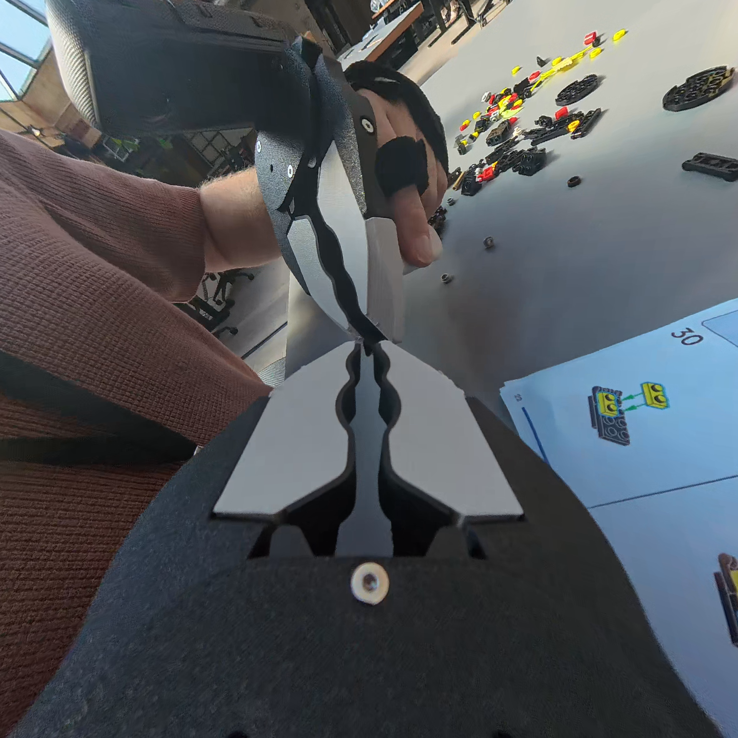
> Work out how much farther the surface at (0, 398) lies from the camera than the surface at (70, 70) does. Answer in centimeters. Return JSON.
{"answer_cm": 3.1}
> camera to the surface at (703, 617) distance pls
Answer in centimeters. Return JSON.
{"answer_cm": 8.3}
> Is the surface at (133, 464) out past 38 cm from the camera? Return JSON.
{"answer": false}
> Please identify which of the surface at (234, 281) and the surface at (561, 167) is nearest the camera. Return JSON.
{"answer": "surface at (561, 167)"}
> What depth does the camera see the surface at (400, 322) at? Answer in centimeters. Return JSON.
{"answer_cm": 14.7}
